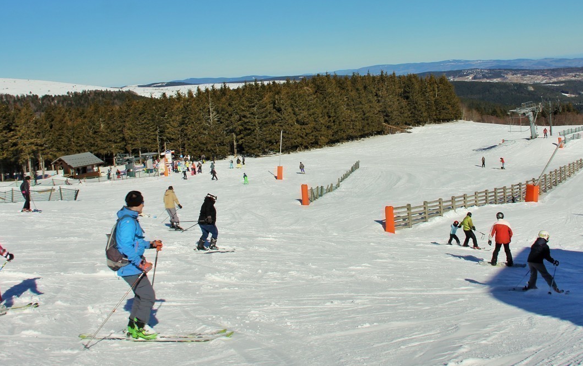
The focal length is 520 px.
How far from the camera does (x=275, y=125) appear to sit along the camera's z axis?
6833 cm

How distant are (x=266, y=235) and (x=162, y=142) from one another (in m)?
65.2

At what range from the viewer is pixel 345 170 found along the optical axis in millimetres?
45198

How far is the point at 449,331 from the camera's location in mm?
6605

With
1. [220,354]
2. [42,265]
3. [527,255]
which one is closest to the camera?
[220,354]

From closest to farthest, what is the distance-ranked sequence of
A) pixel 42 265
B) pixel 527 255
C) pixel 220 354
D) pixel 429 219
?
pixel 220 354 < pixel 42 265 < pixel 527 255 < pixel 429 219

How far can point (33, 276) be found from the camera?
9.46 meters

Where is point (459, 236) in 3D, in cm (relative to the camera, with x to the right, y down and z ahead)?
(610, 194, 1874)

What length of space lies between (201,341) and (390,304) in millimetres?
3469

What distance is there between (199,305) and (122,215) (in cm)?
284

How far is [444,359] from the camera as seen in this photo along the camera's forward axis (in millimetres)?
5460

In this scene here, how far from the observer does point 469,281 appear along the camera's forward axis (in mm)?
10705

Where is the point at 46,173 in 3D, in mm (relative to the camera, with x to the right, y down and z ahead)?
(-36098, -1428, 76008)

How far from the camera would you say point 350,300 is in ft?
28.3

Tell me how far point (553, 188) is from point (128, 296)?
30489mm

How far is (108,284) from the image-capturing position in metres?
9.29

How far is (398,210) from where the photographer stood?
24.4 meters

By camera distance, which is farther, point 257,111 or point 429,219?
point 257,111

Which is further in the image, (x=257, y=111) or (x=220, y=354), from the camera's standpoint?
(x=257, y=111)

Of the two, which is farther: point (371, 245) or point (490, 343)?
point (371, 245)

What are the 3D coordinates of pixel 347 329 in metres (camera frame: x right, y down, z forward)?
(0.75, 1.95, 6.89)

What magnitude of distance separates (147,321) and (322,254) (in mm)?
7987

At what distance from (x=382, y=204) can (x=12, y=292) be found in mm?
20861
